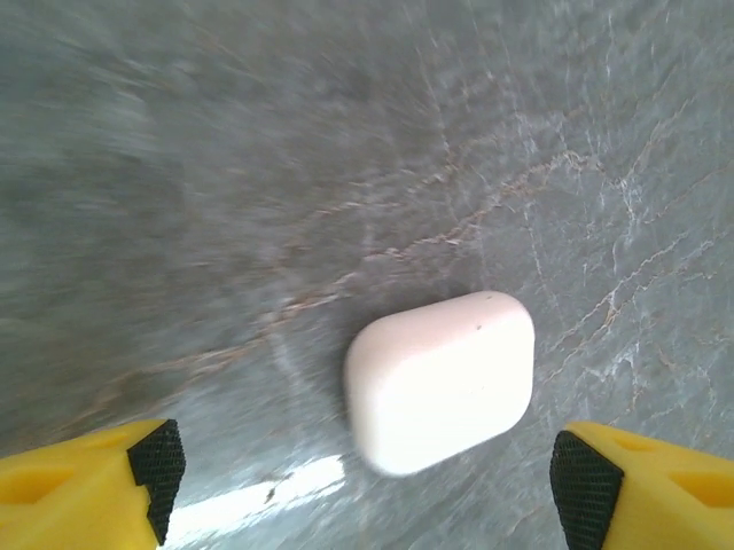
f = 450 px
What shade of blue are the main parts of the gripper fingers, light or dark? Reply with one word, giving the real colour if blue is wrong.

Yellow

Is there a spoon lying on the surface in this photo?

No, there is no spoon on the surface.

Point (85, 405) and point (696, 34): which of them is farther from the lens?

Point (696, 34).

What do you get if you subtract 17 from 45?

Subtracting 17 from 45 gives 28.

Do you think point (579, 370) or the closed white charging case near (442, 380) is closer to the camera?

The closed white charging case near (442, 380).

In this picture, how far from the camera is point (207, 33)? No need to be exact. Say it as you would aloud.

Ten centimetres.

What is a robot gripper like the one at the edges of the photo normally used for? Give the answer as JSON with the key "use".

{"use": "grasping and holding objects"}

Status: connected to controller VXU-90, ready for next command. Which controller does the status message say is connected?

The connected controller is VXU-90.

